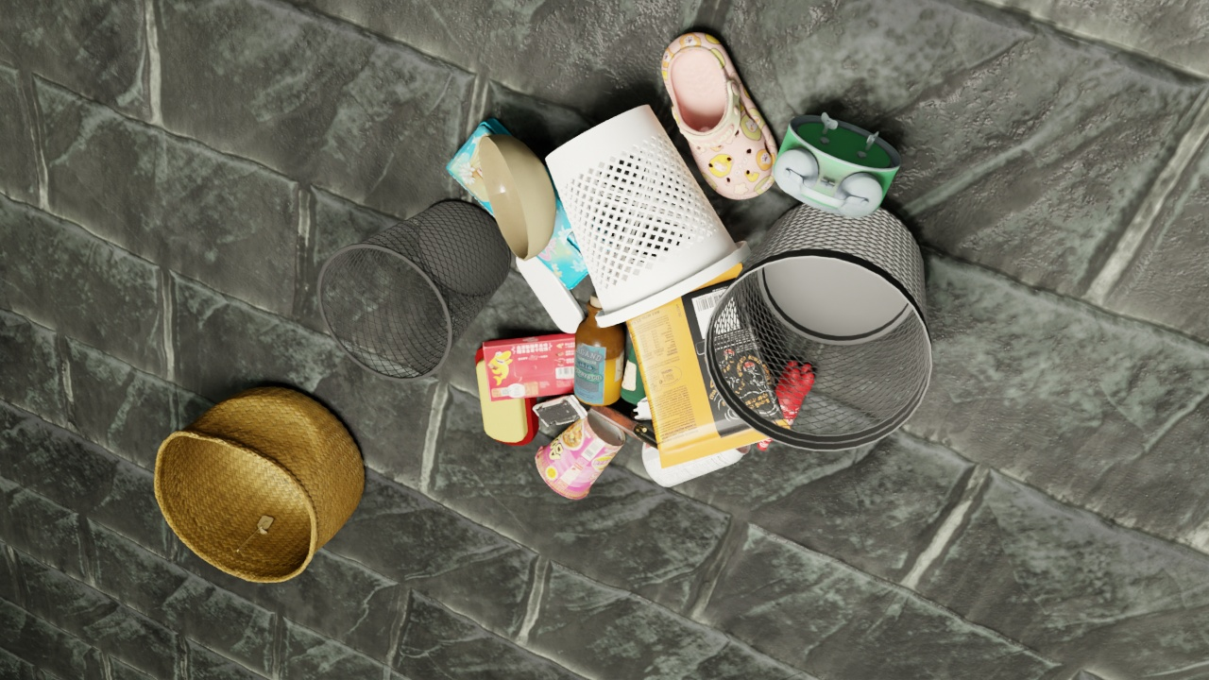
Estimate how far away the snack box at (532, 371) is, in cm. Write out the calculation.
Edges: (485, 370), (574, 361)
Physical span ~ 12.6 cm
Span in pixels = sqrt((574 - 485)**2 + (370 - 361)**2) = 89 px
Focal length ~ 870 px
Depth = focal length * physical span / span in pixels = 870 * 12.6 / 89 = 123.2 cm
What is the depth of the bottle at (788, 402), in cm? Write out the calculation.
Edges: (805, 363), (762, 451)
Physical span ~ 12.8 cm
Span in pixels = sqrt((805 - 762)**2 + (451 - 363)**2) = 98 px
Depth = focal length * physical span / span in pixels = 870 * 12.8 / 98 = 113.6 cm
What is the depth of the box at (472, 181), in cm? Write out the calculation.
Edges: (460, 146), (587, 273)
Physical span ~ 23.1 cm
Span in pixels = sqrt((587 - 460)**2 + (273 - 146)**2) = 180 px
Depth = focal length * physical span / span in pixels = 870 * 23.1 / 180 = 111.7 cm
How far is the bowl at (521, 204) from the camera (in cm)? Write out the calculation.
Edges: (497, 134), (535, 257)
Physical span ~ 15.3 cm
Span in pixels = sqrt((535 - 497)**2 + (257 - 134)**2) = 129 px
Depth = focal length * physical span / span in pixels = 870 * 15.3 / 129 = 103.2 cm
